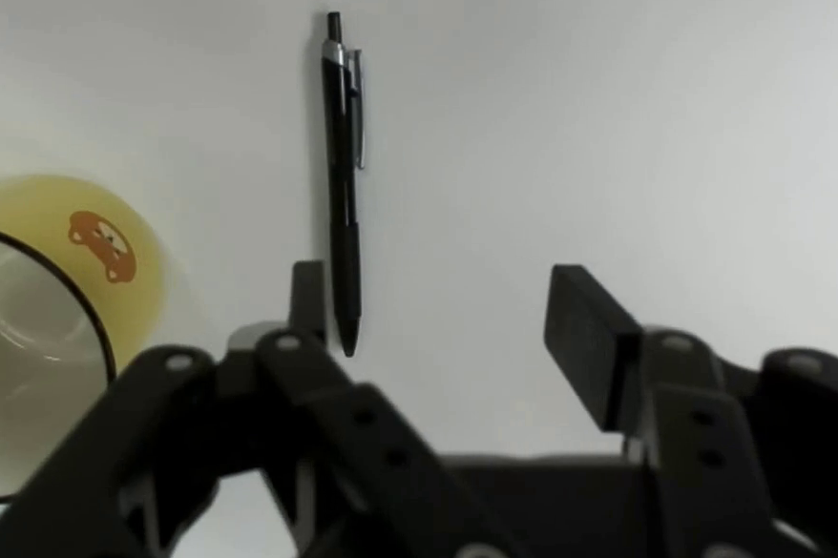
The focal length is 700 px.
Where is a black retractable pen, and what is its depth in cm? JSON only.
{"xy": [343, 192], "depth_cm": 27.5}
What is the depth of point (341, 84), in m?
0.262
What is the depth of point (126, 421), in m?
0.101
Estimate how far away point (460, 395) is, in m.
0.305
